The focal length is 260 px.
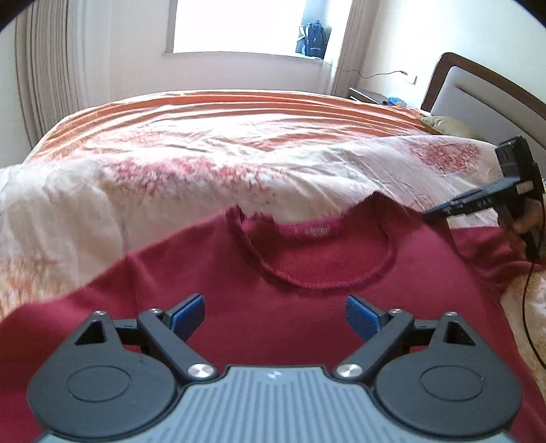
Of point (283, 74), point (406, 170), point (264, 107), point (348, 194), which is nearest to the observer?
point (348, 194)

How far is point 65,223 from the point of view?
192 mm

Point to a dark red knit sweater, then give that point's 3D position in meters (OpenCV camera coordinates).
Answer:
(307, 306), at (0.020, 0.053, 0.194)

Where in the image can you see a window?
[238,24]

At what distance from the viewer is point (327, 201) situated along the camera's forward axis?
300 millimetres

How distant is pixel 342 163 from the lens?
0.411 meters

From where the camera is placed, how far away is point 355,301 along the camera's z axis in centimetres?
13.2

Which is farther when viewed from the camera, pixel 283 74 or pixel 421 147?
pixel 283 74

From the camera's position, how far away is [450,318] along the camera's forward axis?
0.081 metres

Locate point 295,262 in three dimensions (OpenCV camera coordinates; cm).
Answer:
(1.2, 2.1, 22.2)

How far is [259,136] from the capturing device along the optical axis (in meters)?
0.679

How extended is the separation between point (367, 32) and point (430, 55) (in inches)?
33.67

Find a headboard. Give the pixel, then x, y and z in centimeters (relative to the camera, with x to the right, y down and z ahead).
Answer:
(478, 89), at (121.1, -92.4, 103.0)

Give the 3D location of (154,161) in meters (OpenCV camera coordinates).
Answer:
(-0.154, -0.093, 0.274)

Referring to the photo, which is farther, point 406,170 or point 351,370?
point 406,170

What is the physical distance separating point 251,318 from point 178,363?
116 mm

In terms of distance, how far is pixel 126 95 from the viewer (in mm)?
1586

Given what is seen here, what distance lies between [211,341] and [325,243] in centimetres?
14.3

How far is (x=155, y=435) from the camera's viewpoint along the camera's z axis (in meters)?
0.036

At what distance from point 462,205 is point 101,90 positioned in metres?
2.286

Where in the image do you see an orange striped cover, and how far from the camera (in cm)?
[238,105], 84.2 cm
